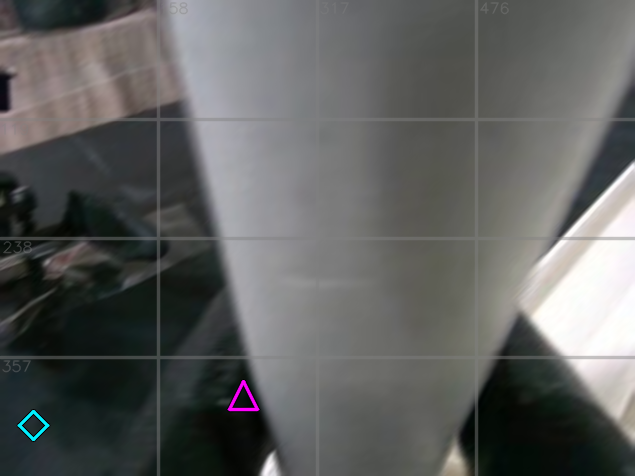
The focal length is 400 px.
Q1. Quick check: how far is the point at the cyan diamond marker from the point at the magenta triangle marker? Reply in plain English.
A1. Around 24.1 cm, point to point.

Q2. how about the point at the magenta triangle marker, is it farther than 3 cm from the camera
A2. yes

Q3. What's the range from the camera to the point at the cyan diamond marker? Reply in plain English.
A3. That's 22.8 cm.

